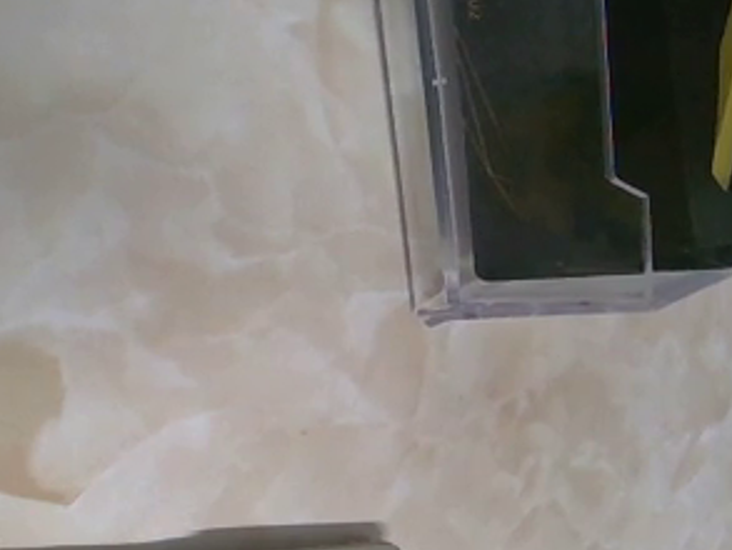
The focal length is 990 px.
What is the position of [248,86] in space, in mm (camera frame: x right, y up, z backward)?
(-22, 34, -181)

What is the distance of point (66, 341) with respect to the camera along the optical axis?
15.3cm

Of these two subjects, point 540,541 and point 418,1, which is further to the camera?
point 540,541

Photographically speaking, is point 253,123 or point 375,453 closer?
point 253,123

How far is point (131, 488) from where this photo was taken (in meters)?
0.16

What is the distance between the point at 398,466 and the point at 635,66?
98mm

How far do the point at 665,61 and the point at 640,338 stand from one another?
121 millimetres

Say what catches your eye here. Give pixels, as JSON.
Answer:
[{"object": "clear box", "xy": [418, 63]}]

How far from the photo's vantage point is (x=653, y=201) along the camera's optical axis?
0.714 ft

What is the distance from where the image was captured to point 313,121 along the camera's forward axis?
0.20 m

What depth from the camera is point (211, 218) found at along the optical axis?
0.18m

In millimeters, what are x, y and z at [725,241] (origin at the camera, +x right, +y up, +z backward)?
(73, 7, -217)

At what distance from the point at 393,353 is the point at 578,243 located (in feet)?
0.15

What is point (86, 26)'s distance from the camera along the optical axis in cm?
15.4

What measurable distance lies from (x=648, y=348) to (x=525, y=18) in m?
0.14

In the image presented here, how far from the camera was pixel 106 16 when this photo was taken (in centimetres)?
15.7

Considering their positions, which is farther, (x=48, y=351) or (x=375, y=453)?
(x=375, y=453)

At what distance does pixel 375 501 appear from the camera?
21.8cm
